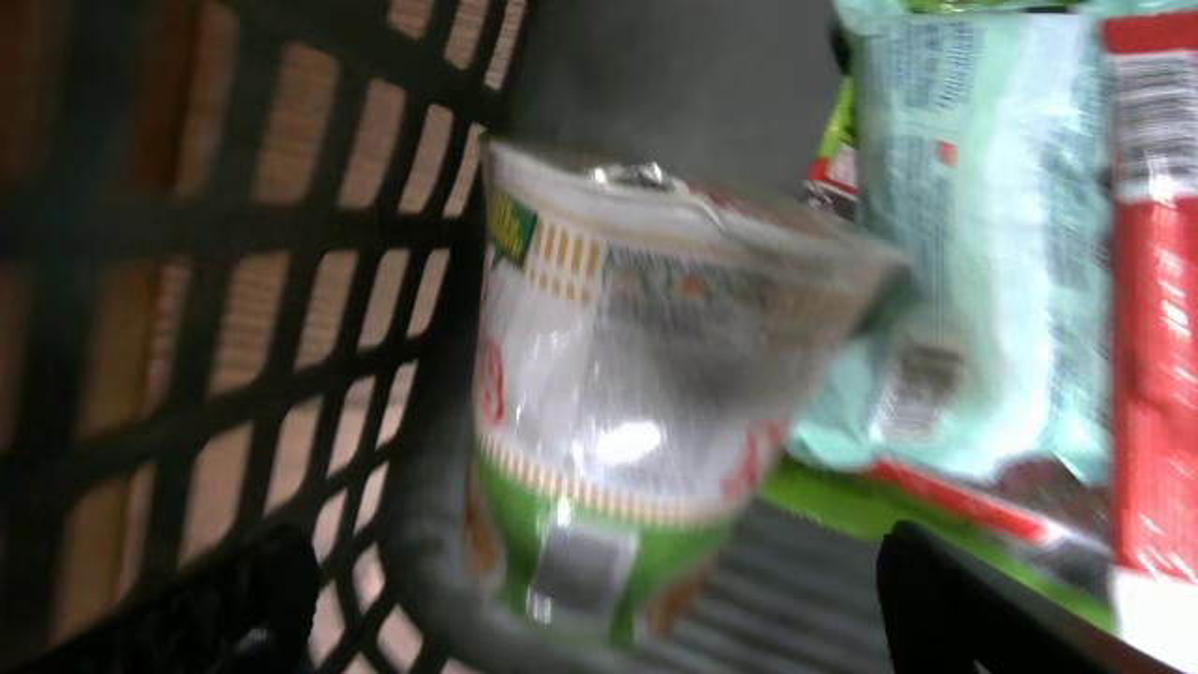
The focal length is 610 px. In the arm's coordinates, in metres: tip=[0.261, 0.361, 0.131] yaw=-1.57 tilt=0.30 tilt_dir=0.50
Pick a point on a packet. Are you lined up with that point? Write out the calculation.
Packet: at (680, 293)
Going straight down, the gripper lands at: (614, 489)
Offset right in the picture: about 0.011 m
Offset up in the picture: about 0.040 m
Picture right, in the arm's axes = (cos(yaw), sin(yaw)) = (cos(-1.57), sin(-1.57)) = (0.001, -1.000)
Picture up, in the arm's axes = (-sin(yaw), cos(yaw)) = (1.000, 0.001)
Move = offset right * picture right + offset up * picture up = 0.011 * (0.001, -1.000) + 0.040 * (1.000, 0.001) = (0.040, -0.011) m
Goal = tip + move = (0.261, 0.361) + (0.040, -0.011) = (0.301, 0.350) m
Distance to move = sqrt(0.040^2 + (-0.011)^2) = 0.041 m
Lined up (within 0.02 m)? 0.041 >= 0.02, so no
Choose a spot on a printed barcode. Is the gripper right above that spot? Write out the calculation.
Printed barcode: at (1154, 75)
Going straight down, the gripper lands at: (614, 489)
Offset right in the picture: about 0.109 m
Offset up in the picture: about 0.084 m
Picture right, in the arm's axes = (cos(yaw), sin(yaw)) = (cos(-1.57), sin(-1.57)) = (0.001, -1.000)
Picture up, in the arm's axes = (-sin(yaw), cos(yaw)) = (1.000, 0.001)
Move = offset right * picture right + offset up * picture up = 0.109 * (0.001, -1.000) + 0.084 * (1.000, 0.001) = (0.084, -0.109) m
Goal = tip + move = (0.261, 0.361) + (0.084, -0.109) = (0.345, 0.252) m
Distance to move = sqrt(0.084^2 + (-0.109)^2) = 0.138 m
Lined up (within 0.02 m)? 0.138 >= 0.02, so no
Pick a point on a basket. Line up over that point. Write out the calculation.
Basket: at (244, 195)
Going straight down, the gripper lands at: (614, 489)
Offset right in the picture: about -0.056 m
Offset up in the picture: about 0.055 m
Picture right, in the arm's axes = (cos(yaw), sin(yaw)) = (cos(-1.57), sin(-1.57)) = (0.001, -1.000)
Picture up, in the arm's axes = (-sin(yaw), cos(yaw)) = (1.000, 0.001)
Move = offset right * picture right + offset up * picture up = -0.056 * (0.001, -1.000) + 0.055 * (1.000, 0.001) = (0.055, 0.056) m
Goal = tip + move = (0.261, 0.361) + (0.055, 0.056) = (0.316, 0.417) m
Distance to move = sqrt(0.055^2 + 0.056^2) = 0.078 m
Lined up to begin with (within 0.02 m)? 0.078 >= 0.02, so no
